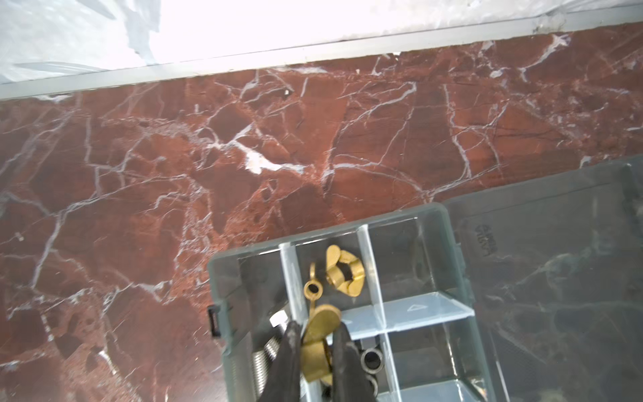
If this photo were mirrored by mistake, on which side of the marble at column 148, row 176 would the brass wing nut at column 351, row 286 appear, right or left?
Left.

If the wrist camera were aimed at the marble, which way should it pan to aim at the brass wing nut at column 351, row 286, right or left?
Right.

